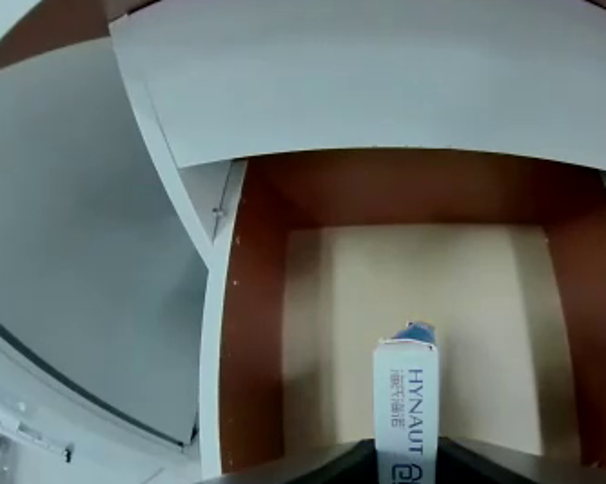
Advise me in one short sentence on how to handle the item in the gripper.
Grip it gently by its sides so that it doesn't get crushed.

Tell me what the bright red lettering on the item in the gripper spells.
The lettering is dark, not red; it spells HYNAUT.

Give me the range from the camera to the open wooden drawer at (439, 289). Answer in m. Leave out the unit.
0.226

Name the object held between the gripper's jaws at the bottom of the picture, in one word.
Box

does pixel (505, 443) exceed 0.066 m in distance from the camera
yes

